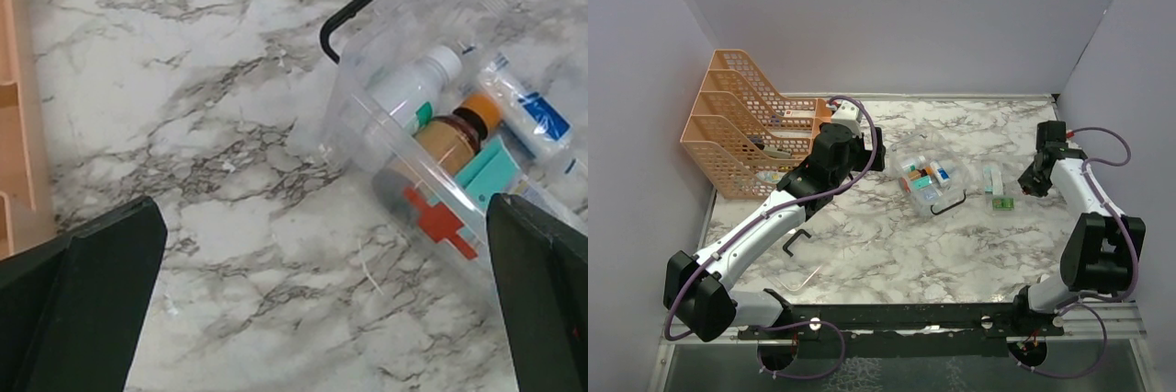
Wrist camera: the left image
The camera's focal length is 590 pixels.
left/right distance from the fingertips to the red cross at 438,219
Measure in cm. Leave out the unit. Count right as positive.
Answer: 6
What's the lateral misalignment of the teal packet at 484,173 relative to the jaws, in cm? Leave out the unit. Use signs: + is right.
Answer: 10
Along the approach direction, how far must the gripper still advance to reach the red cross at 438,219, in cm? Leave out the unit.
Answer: 10
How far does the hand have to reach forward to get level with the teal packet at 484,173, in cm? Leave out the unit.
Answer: 14
